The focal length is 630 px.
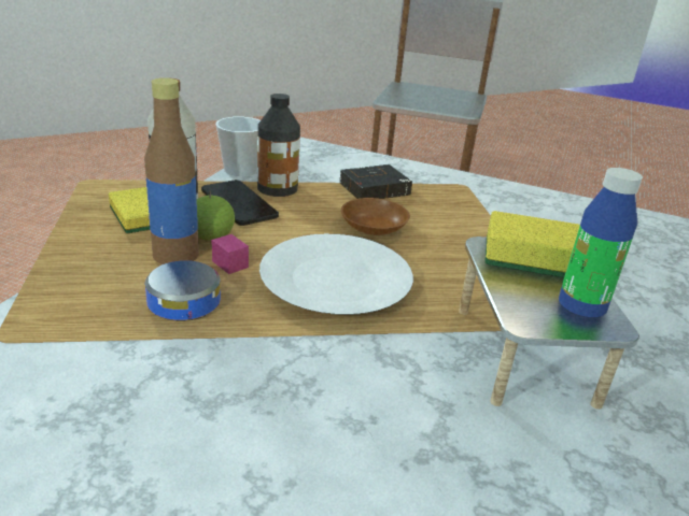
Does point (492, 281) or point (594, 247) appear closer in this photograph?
point (594, 247)

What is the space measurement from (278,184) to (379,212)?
0.17m

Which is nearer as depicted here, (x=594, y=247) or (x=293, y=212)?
(x=594, y=247)

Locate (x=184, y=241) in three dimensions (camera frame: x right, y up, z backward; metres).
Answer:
(-0.205, 0.021, -0.803)

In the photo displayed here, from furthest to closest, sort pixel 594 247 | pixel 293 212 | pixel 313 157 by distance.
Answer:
pixel 313 157 → pixel 293 212 → pixel 594 247

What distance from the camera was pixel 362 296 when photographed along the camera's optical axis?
780 millimetres

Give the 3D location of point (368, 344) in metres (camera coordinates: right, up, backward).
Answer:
(0.027, -0.097, -0.705)

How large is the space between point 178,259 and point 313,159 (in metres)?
0.45

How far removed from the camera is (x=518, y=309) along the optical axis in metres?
0.61

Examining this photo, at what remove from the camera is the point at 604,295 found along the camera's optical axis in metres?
0.60

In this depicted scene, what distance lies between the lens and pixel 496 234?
674mm

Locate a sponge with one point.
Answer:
(530,243)

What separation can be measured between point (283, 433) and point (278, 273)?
0.26m

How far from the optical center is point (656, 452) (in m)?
0.60

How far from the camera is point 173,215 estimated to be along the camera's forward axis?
77.9 centimetres

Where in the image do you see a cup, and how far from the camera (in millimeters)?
(238, 145), 1050 millimeters

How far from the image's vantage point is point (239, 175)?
1.09m

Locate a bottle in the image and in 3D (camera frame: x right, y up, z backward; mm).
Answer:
(278,149), at (-104, 169, -984)

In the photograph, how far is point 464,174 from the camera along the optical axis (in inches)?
46.28

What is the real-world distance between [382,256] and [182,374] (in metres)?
0.33
